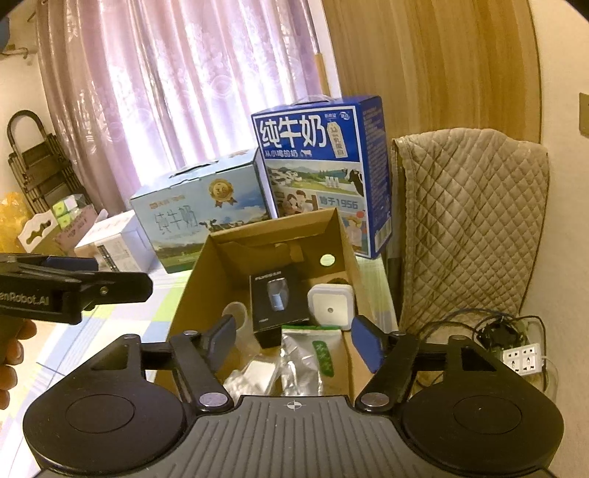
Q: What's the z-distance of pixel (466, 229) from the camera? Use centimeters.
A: 52.6 cm
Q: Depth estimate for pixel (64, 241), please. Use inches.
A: 38.8 in
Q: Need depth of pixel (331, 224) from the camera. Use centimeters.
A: 42.7 cm
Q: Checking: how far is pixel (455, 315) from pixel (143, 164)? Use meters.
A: 1.728 m
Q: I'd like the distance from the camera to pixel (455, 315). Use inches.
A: 26.1 in
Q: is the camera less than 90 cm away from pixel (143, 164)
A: Nope
